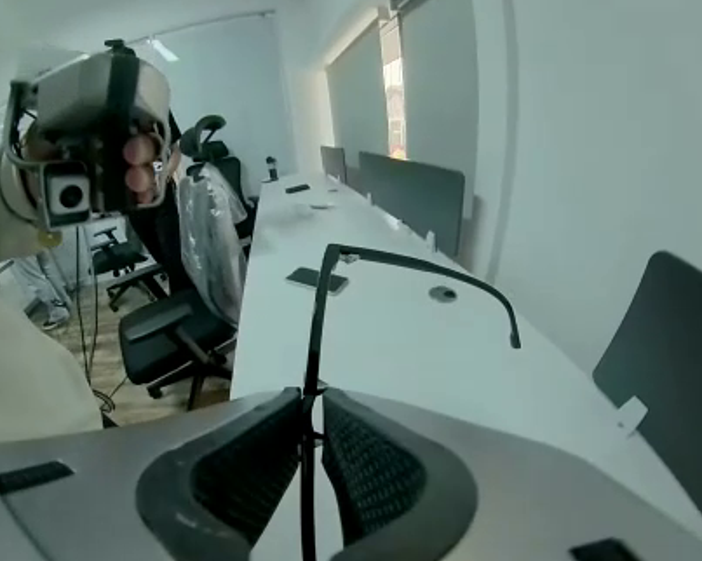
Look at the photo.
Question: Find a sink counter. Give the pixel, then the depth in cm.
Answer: no sink counter in view

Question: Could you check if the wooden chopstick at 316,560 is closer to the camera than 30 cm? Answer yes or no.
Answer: no wooden chopstick in this image

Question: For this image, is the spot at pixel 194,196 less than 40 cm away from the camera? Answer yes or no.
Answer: no

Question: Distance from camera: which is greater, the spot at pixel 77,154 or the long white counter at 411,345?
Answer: the long white counter at 411,345

